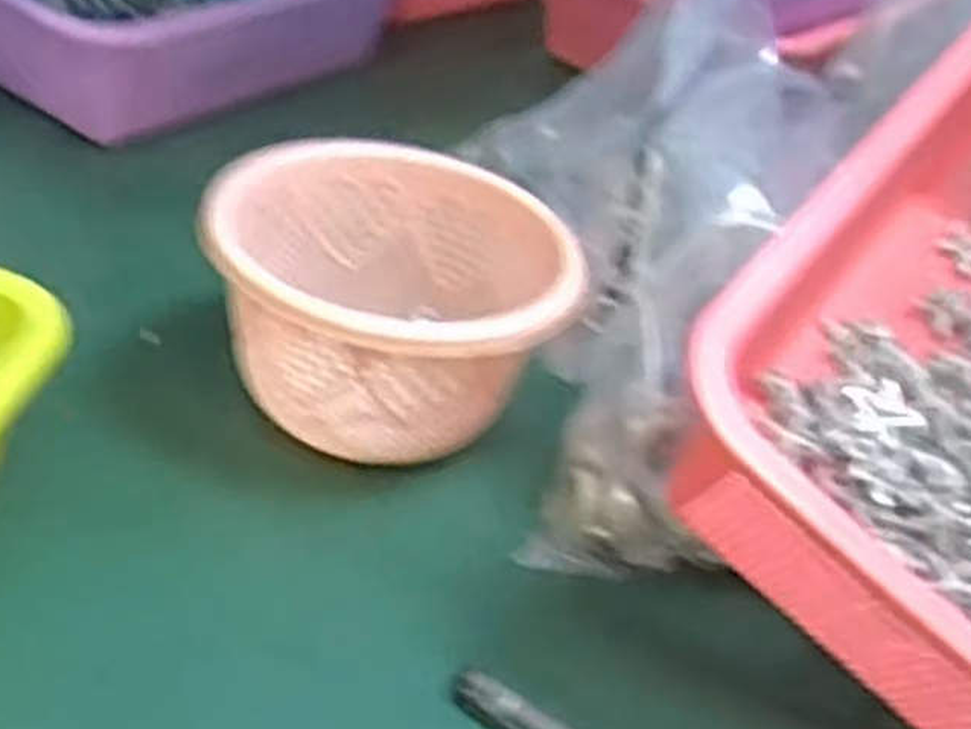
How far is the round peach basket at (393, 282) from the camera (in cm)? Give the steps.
Endpoints: (202, 255), (584, 255)
True span ~ 15.9 cm
Span in the image = 584 - 202 = 382 px
Focal length ~ 1180 px
Distance from the camera = focal length * true span / span in the image = 1180 * 15.9 / 382 = 49.1 cm
